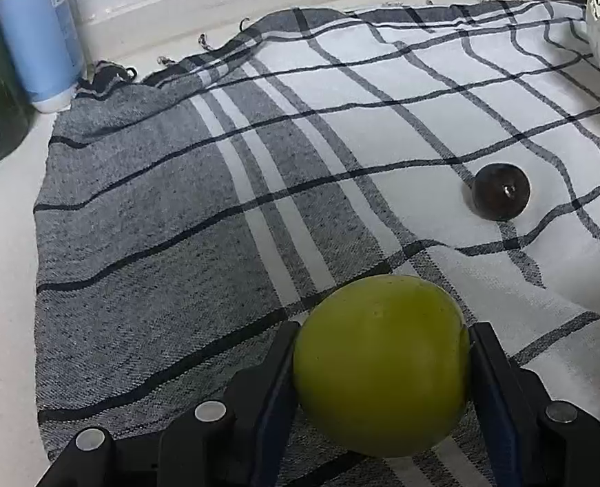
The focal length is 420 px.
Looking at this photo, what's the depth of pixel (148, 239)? The camera is 20.1 centimeters from pixel (148, 239).
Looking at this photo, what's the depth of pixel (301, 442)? The camera is 13.7 centimeters from pixel (301, 442).
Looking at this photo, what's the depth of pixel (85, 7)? The camera is 30.8 centimeters from pixel (85, 7).
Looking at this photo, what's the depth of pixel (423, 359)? The camera is 8.6 centimeters from pixel (423, 359).
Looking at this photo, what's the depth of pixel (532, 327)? The camera is 15.1 centimeters from pixel (532, 327).
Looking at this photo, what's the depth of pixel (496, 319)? The camera is 15.6 centimeters from pixel (496, 319).
